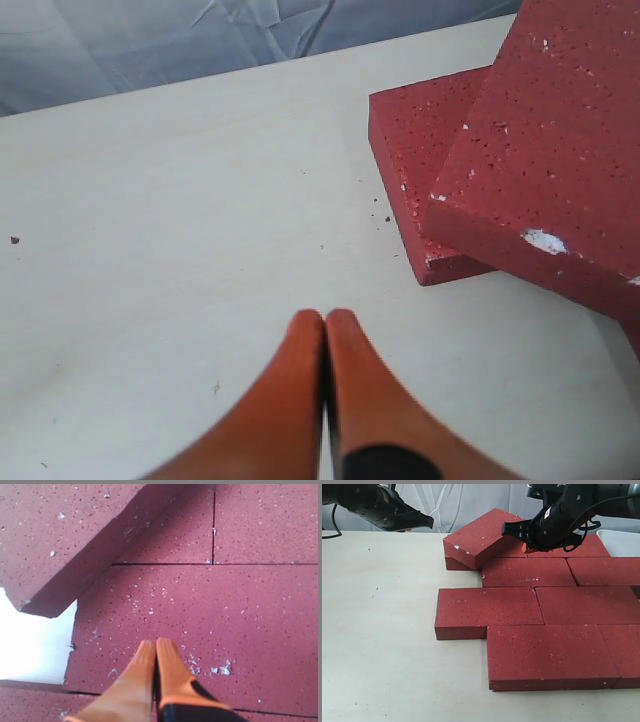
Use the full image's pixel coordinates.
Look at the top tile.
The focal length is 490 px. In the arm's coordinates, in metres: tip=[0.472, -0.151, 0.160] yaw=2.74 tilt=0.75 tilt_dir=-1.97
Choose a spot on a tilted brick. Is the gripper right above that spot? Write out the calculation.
Tilted brick: at (560, 131)
Spot straight below the gripper: (322, 392)
Gap right in the image: about 0.112 m
Gap up in the image: about 0.112 m
Image right, in the arm's axes = (cos(yaw), sin(yaw)) = (cos(2.74), sin(2.74)) = (-0.920, 0.391)
Image up, in the arm's axes = (-sin(yaw), cos(yaw)) = (-0.391, -0.920)
Move = gap right * image right + gap up * image up = 0.112 * (-0.920, 0.391) + 0.112 * (-0.391, -0.920) = (-0.147, -0.059) m
Goal = tip + move = (0.472, -0.151) + (-0.147, -0.059) = (0.325, -0.210) m
Distance to move = sqrt((-0.147)^2 + (-0.059)^2) = 0.158 m
Lined up (within 0.02 m)? 0.158 >= 0.02, so no
